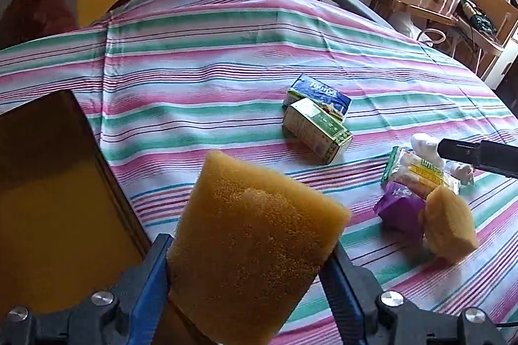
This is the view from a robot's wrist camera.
From this photo, how wide is the yellow sponge? No need to be exact. Reply in plain English.
Maybe 49 mm.

How far does the camera sit from the dark box? No need to be exact. Reply in plain English.
Estimated at 210 mm.

Distance of the yellow sponge from the lens? No need to be exact. Reply in plain English.
The depth is 93 mm.

